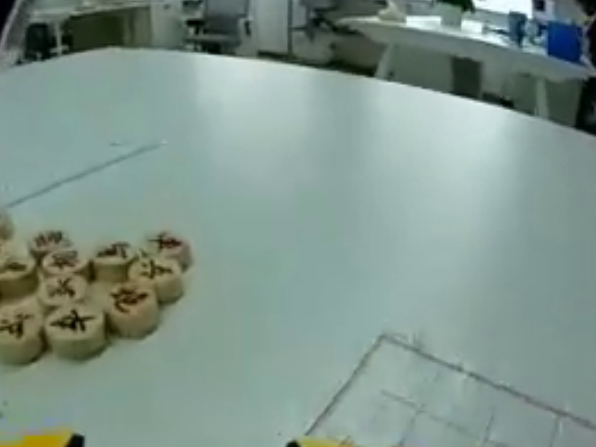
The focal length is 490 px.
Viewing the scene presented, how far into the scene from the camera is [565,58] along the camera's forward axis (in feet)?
5.865

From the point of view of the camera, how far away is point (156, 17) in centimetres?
365.6

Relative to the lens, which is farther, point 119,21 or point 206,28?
point 206,28

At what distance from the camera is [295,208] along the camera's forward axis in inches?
13.04

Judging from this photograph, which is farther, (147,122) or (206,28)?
(206,28)

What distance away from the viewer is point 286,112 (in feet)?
1.777

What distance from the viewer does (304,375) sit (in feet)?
0.642

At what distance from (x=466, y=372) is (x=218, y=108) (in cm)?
43.3

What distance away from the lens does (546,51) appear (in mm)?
1817

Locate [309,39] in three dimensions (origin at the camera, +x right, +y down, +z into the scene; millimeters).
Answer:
(181, -1807, 4601)

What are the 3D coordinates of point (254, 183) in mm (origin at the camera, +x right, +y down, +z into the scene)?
(-32, -30, 362)

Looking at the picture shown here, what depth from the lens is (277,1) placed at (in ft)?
15.265

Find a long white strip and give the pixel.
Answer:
(3, 204)

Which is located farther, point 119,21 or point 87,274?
point 119,21

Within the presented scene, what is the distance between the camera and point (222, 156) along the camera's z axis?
16.04 inches

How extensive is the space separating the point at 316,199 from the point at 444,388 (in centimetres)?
18.4

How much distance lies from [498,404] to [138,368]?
15.6 cm

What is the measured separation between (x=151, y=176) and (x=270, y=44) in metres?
4.794
